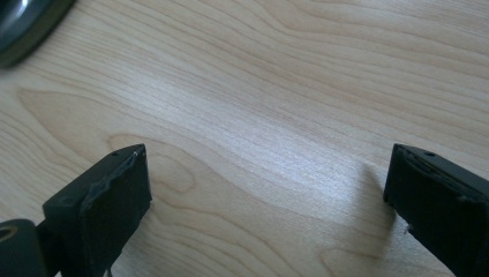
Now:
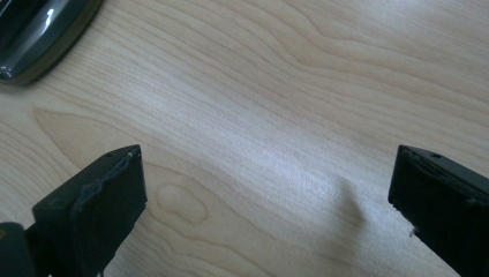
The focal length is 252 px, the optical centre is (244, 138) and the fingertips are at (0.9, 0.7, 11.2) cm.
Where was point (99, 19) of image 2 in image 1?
[81, 0]
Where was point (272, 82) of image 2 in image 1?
[260, 49]
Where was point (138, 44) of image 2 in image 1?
[123, 21]
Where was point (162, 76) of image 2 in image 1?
[147, 50]
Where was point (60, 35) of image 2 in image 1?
[40, 13]
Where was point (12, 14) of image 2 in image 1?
out of view
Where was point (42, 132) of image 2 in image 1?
[25, 111]
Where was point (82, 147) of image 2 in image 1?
[66, 123]
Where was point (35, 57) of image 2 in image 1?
[14, 36]
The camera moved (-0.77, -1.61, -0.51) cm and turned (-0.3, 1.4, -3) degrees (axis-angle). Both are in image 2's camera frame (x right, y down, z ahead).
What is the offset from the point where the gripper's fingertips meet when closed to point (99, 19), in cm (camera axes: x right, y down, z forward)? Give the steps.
Same point in image 1: (81, 0)
Lens distortion: small
With the camera's turn undone = (81, 0) rotated by (0.3, -1.4, 3) degrees = (79, -13)
Parallax in y = -13 - 19 = -32 px
Pixels from centre = -13 - 138 = -151 px
Depth = (focal length · move down - pixels from centre · move ahead) / parallax = (252 · (-1.61) - (-151) · (-0.51)) / (-32) = (-405.72 - 77.01) / (-32) = -482.73 / (-32) = 15.1 cm
Right of the camera = (x - centre x) · depth / focal length = (99 - 244) · 15.1 / 252 = -8.7 cm
Down from the camera = (y - centre y) · depth / focal length = (19 - 138) · 15.1 / 252 = -7.1 cm
From the fingertips = (right, down, depth) - fingertips = (-8.7, -7.1, 15.1) - (0.9, 0.7, 11.2) = (-9.6, -7.8, 3.9) cm
Between the fingers? no
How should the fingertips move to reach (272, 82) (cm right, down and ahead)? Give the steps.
Same point in image 1: (260, 49)
Lens distortion: small
With the camera's turn undone = (260, 49) rotated by (0.3, -1.4, 3) degrees = (259, 48)
Parallax in y = 48 - 82 = -34 px
Pixels from centre = 48 - 138 = -90 px
Depth = (focal length · move down - pixels from centre · move ahead) / parallax = (252 · (-1.61) - (-90) · (-0.51)) / (-34) = (-405.72 - 45.9) / (-34) = -451.62 / (-34) = 13.3 cm
Right of the camera = (x - centre x) · depth / focal length = (272 - 244) · 13.3 / 252 = 1.5 cm
Down from the camera = (y - centre y) · depth / focal length = (82 - 138) · 13.3 / 252 = -3.0 cm
From the fingertips = (right, down, depth) - fingertips = (1.5, -3.0, 13.3) - (0.9, 0.7, 11.2) = (0.6, -3.7, 2.1) cm
Between the fingers? no
